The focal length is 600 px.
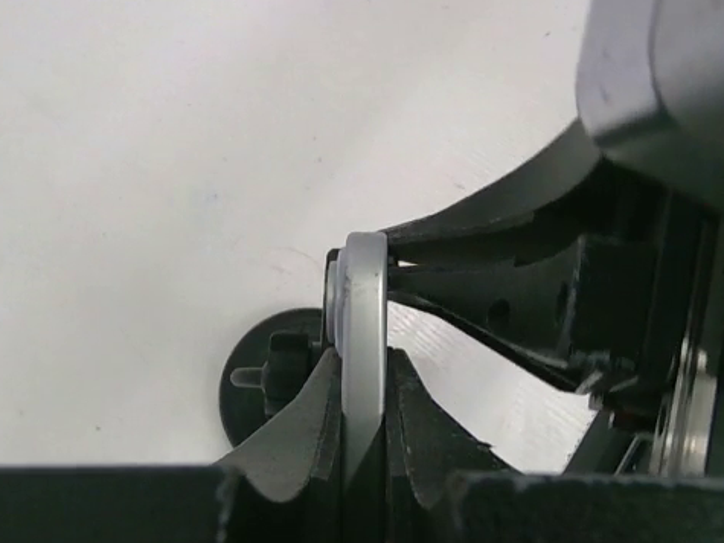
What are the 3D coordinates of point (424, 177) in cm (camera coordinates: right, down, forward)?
(4.4, -6.5, 42.2)

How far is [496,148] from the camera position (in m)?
0.43

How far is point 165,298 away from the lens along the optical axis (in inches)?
15.33

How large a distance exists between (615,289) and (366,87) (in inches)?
13.56

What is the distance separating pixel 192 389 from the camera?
37.7 centimetres

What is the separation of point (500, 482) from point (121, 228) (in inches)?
15.88

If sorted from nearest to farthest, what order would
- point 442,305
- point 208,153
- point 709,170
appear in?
point 709,170
point 442,305
point 208,153

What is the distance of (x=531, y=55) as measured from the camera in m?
0.45

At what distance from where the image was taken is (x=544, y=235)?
0.481ft

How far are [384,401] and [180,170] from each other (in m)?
0.34

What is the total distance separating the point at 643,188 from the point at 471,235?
49 millimetres

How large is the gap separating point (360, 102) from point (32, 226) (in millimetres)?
236

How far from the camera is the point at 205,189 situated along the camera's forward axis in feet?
1.34

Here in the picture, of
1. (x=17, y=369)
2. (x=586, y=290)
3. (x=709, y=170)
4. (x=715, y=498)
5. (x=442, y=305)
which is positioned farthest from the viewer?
(x=17, y=369)

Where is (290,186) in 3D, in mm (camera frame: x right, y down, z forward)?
(-49, -58, 413)

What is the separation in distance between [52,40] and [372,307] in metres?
0.41

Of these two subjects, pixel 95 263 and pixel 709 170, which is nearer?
pixel 709 170

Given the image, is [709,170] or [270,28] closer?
[709,170]

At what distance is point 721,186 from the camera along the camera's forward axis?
9.6cm

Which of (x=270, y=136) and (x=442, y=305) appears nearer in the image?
(x=442, y=305)

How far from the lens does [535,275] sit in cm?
14.4

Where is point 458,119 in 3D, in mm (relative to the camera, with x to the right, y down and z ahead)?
(69, -109, 434)

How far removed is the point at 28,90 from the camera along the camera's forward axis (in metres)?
0.42
